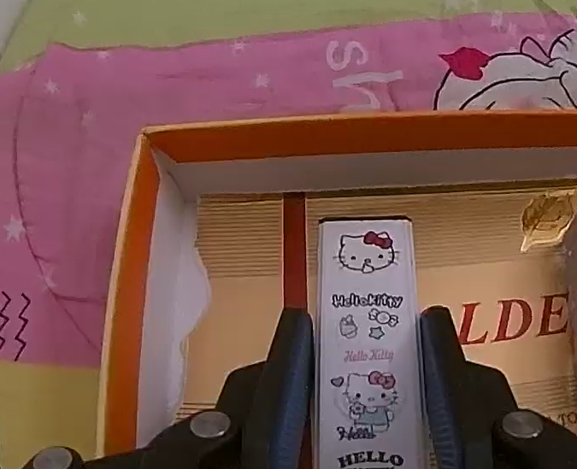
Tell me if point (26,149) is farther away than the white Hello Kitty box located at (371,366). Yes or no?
Yes
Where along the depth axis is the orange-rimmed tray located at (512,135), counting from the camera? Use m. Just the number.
0.127
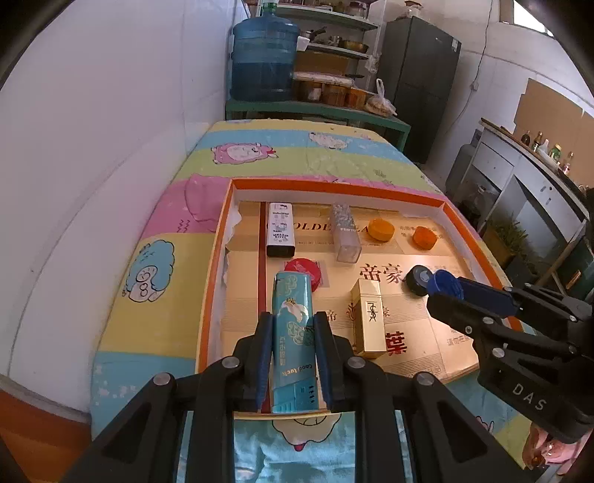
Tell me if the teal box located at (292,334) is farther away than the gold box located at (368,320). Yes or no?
No
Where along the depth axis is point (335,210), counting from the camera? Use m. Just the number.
0.235
